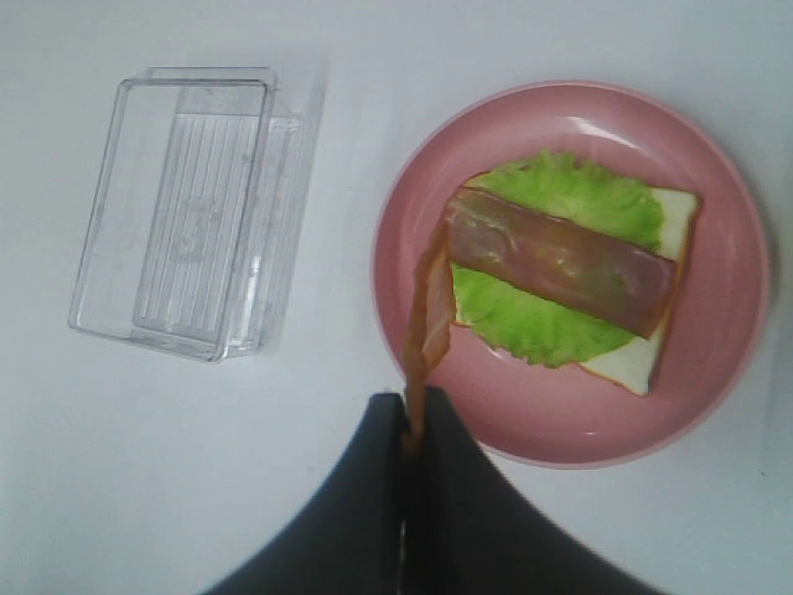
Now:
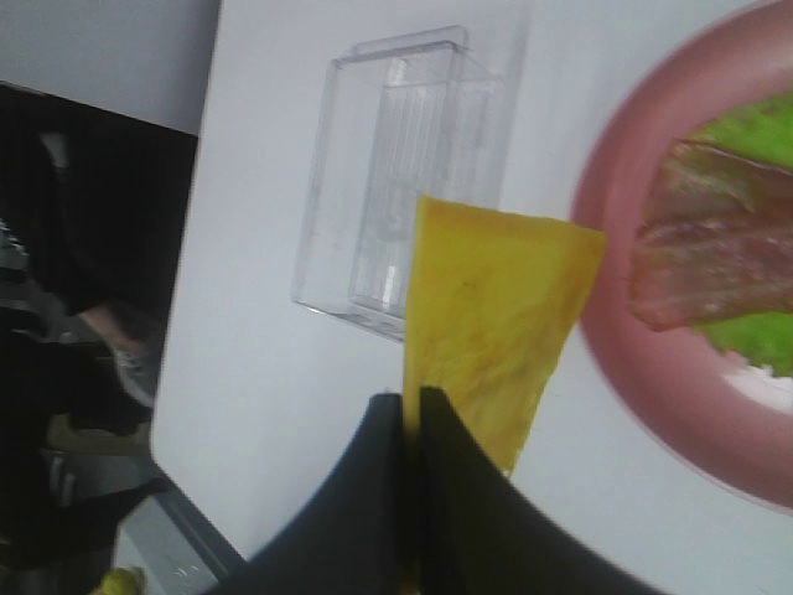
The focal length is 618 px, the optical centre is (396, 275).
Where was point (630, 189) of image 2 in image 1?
[419, 221]
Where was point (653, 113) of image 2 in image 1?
[437, 162]
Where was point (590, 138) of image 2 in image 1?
[383, 178]
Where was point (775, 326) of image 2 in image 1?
[531, 327]
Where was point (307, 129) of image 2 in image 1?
[77, 143]
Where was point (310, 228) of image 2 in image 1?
[92, 247]
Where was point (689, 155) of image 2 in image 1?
[468, 197]
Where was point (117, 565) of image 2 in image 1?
out of view
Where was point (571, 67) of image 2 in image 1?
[365, 116]
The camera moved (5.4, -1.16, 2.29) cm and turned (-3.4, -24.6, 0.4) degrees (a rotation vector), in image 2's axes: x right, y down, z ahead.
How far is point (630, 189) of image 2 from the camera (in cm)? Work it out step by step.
In image 1: (419, 221)
Lens distortion: small
Without the rotation = (419, 221) rotated by (3.4, 24.6, -0.4) degrees = (708, 173)
Shift in x = 708 - 630 = 78 px
Pixels from centre = 708 - 396 = 312 px
Depth = (focal length * move right - pixels from centre * move ahead) / shift = (618 * 5.4 - 312 * 2.29) / 78 = (3337.2 - 714.48) / 78 = 2622.72 / 78 = 33.6 cm
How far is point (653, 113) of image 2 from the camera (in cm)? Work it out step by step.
In image 1: (437, 162)
Lens distortion: small
Without the rotation = (437, 162) rotated by (3.4, 24.6, -0.4) degrees = (732, 104)
Shift in x = 732 - 653 = 79 px
Pixels from centre = 732 - 396 = 336 px
Depth = (focal length * move right - pixels from centre * move ahead) / shift = (618 * 5.4 - 336 * 2.29) / 79 = (3337.2 - 769.44) / 79 = 2567.76 / 79 = 32.5 cm
